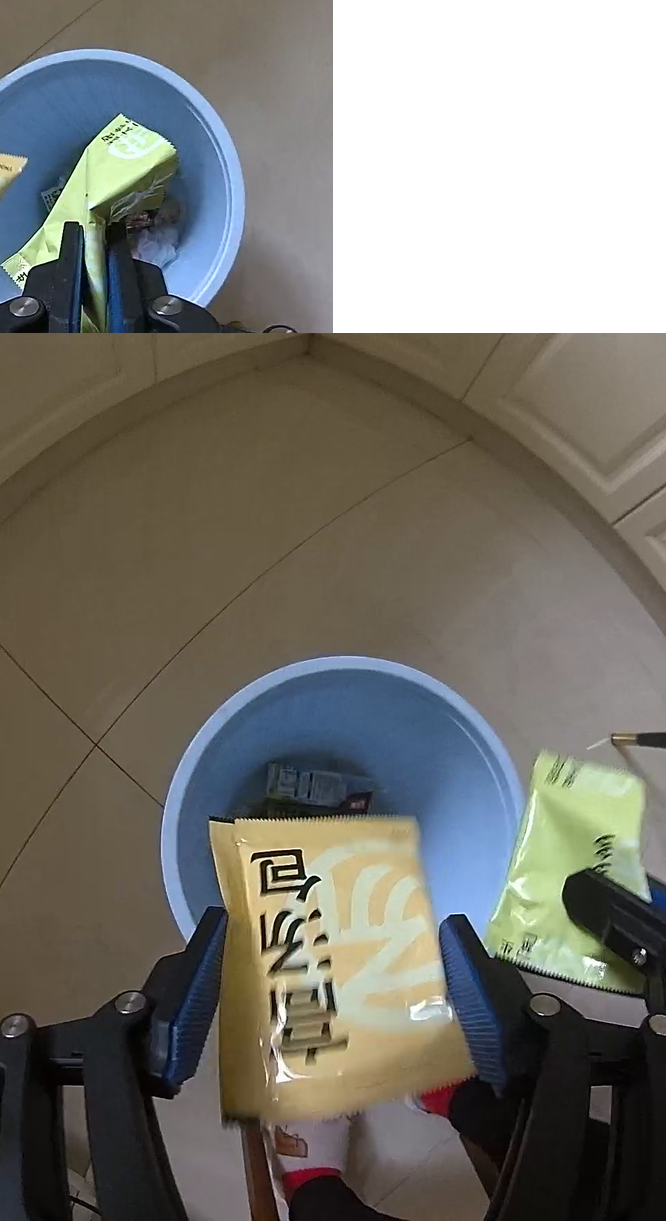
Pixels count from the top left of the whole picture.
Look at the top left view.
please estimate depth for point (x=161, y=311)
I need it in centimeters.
7.9 cm
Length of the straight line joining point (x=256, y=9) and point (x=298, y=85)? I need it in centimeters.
11.4 cm
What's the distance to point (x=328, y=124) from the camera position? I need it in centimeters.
43.2 cm
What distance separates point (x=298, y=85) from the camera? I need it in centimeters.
43.6 cm
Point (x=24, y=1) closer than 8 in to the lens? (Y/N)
N
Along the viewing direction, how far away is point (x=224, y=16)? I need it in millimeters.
448 mm
